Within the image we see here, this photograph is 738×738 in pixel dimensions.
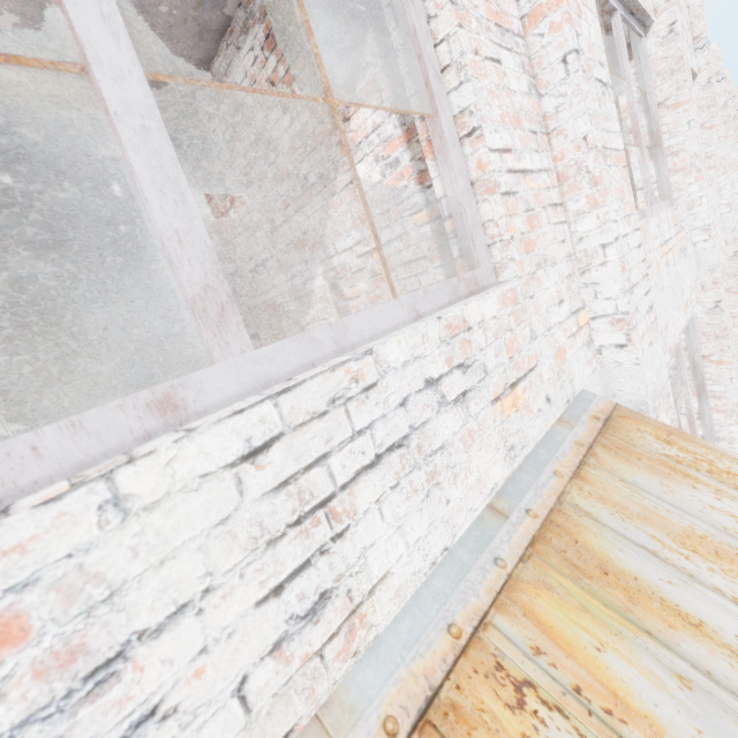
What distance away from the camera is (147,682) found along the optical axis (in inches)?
24.6

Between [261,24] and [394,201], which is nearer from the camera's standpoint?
[394,201]

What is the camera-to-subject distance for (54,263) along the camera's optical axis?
6477 mm

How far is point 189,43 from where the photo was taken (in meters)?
2.95

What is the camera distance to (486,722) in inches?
32.6

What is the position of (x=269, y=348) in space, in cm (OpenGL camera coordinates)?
(-26, 5, -95)

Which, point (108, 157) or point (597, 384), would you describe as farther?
point (108, 157)

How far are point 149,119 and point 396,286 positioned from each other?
200 centimetres

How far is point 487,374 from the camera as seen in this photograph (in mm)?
1397

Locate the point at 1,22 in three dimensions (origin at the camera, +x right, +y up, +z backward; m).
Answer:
(-2.32, 2.19, -2.33)

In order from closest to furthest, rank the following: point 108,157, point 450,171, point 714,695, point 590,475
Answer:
point 714,695 → point 590,475 → point 450,171 → point 108,157

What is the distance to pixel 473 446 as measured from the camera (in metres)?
1.30

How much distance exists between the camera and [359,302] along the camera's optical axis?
3.02 m

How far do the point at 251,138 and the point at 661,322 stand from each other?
13.2ft

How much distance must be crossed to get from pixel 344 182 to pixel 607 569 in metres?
2.66

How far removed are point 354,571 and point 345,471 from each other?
25cm

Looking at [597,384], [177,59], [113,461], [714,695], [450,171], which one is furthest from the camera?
[177,59]

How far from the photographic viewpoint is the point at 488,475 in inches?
52.9

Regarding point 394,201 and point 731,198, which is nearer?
point 394,201

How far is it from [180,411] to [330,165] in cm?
248

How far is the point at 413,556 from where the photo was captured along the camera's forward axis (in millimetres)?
1062

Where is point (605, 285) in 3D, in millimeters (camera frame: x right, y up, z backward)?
(1309, 462, -2039)

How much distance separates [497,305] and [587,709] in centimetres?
123
